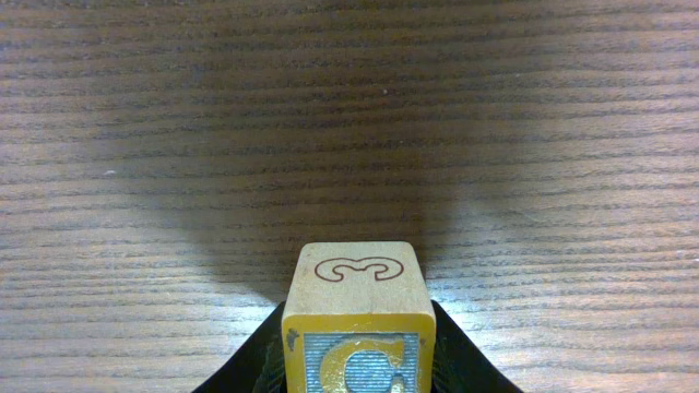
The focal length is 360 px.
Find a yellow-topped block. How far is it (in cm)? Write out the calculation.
Pixel: (357, 320)
Opposite edges: (283, 317), (434, 317)
Size in pixels = 434 - 283 = 151 px
Real size ≈ 2.9 cm
Distance from the camera = focal length × real size / size in pixels = 360 × 2.9 / 151 = 6.9 cm
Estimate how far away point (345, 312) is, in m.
0.068
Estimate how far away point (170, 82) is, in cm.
8.0
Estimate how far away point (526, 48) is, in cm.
7.9
